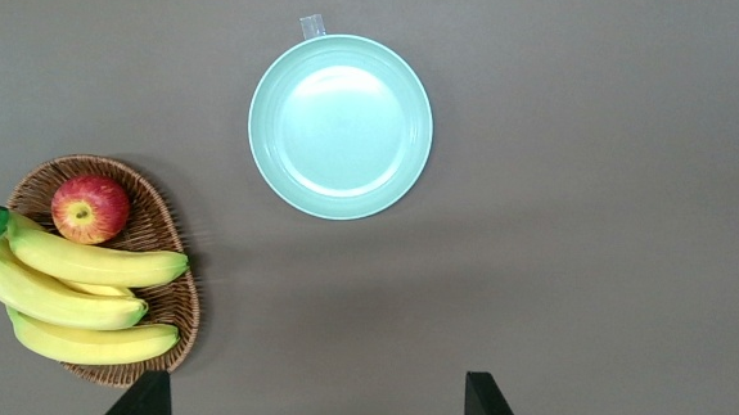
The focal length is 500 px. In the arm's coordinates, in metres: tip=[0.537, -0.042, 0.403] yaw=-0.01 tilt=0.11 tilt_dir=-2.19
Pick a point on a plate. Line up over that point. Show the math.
Plate: pixel (339, 125)
Going straight down, the gripper lands at: (364, 186)
Offset right in the picture ≈ -0.027 m
Offset up in the picture ≈ 0.068 m
Picture right, in the arm's axes = (cos(yaw), sin(yaw)) = (cos(-0.01), sin(-0.01)) = (1.000, -0.010)
Picture up, in the arm's axes = (-sin(yaw), cos(yaw)) = (0.010, 1.000)
Move = offset right × picture right + offset up × picture up = -0.027 × (1.000, -0.010) + 0.068 × (0.010, 1.000) = (-0.026, 0.068) m
New position = tip + move = (0.537, -0.042) + (-0.026, 0.068) = (0.511, 0.026) m
Distance to move = √((-0.026)² + 0.068²) = 0.073 m
Lined up to begin with (within 0.02 m)? 0.073 ≥ 0.02, so no
